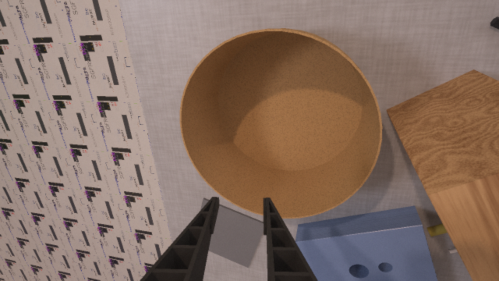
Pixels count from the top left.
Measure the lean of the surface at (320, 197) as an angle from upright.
4°
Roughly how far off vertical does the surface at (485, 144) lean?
0°
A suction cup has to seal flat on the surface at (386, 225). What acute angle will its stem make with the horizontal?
0°
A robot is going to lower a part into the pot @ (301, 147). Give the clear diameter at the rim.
17 cm
